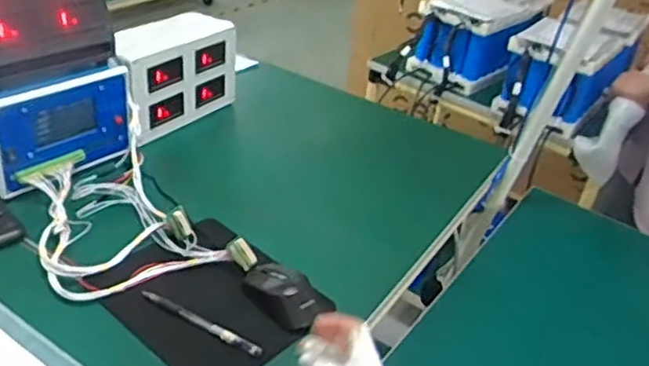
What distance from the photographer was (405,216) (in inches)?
39.45

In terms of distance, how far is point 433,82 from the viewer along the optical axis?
4.646ft

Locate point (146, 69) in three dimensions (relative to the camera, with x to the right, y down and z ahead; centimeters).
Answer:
(-26.6, -17.0, 94.2)

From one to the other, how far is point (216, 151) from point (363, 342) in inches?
23.14

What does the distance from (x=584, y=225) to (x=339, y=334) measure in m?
0.69

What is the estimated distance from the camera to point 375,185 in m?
1.02

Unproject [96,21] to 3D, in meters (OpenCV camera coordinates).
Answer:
(-0.314, -0.222, 0.864)

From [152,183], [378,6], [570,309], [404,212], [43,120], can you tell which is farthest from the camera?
[378,6]

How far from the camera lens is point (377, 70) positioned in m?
1.45

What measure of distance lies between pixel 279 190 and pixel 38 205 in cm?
35.5

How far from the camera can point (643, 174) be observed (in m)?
1.19

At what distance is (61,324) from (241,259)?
0.687 feet

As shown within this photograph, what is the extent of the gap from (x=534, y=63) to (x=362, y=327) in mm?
792

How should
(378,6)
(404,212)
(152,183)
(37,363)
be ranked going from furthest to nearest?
1. (378,6)
2. (404,212)
3. (152,183)
4. (37,363)

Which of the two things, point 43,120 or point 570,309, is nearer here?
point 43,120

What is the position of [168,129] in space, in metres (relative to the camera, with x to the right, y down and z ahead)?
(-0.254, -0.088, 1.024)

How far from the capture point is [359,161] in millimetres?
1058

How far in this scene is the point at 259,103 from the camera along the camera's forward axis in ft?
3.81

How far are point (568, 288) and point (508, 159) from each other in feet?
0.90

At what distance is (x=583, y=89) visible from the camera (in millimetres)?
1189

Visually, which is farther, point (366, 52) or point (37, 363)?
point (366, 52)

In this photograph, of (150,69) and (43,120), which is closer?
(43,120)

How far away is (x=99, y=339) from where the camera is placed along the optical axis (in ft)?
2.17
